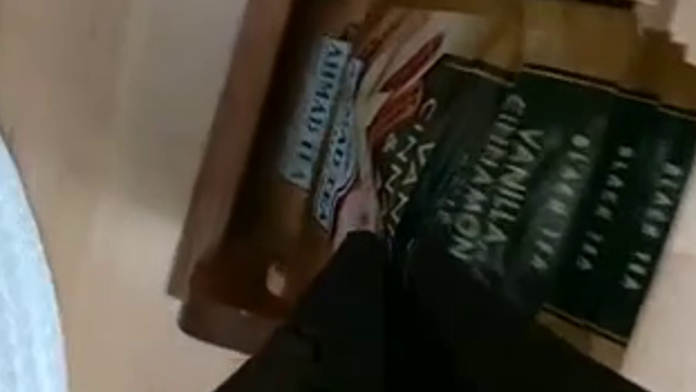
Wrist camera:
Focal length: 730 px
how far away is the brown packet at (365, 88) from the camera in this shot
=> about 14.0 centimetres
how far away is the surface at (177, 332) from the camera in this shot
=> about 19.0 centimetres
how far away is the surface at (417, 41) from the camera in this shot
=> about 13.6 centimetres
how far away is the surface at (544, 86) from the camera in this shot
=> about 12.8 centimetres
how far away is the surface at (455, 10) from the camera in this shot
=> about 13.4 centimetres
